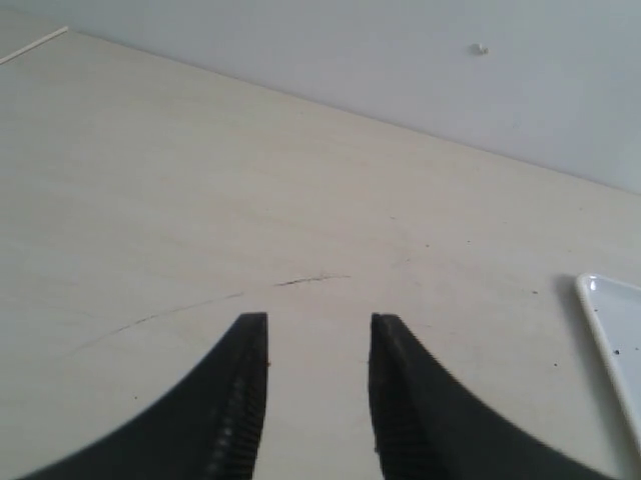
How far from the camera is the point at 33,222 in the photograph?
35.8 centimetres

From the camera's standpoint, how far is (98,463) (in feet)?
0.196

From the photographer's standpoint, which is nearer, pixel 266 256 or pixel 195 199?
pixel 266 256

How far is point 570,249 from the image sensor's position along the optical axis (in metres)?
0.519

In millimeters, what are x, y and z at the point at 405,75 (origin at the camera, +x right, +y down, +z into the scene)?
(110, -181, 629)

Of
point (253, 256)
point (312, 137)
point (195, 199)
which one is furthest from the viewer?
point (312, 137)

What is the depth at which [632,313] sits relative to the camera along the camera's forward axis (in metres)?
0.453

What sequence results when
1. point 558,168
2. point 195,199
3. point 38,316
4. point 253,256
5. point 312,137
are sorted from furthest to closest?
point 558,168
point 312,137
point 195,199
point 253,256
point 38,316

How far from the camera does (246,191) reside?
1.495ft

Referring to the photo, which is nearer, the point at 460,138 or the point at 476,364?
the point at 476,364

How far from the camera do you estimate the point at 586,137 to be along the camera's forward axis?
661mm

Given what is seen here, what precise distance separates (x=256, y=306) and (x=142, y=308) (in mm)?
75

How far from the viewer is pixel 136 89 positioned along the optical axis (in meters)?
0.557

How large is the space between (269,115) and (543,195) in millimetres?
347

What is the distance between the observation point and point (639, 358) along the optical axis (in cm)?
40.5

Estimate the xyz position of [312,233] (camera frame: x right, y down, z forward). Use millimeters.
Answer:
(-5, 14, 431)

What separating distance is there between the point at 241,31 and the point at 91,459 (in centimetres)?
60.8

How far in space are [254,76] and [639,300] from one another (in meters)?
0.498

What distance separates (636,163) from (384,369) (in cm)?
72.2

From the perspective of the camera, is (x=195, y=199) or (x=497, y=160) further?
(x=497, y=160)

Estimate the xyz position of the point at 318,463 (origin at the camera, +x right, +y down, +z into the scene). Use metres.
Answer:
(0.000, 0.134, 0.270)

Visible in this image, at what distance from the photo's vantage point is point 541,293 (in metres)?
0.443

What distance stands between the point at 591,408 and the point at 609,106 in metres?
0.433
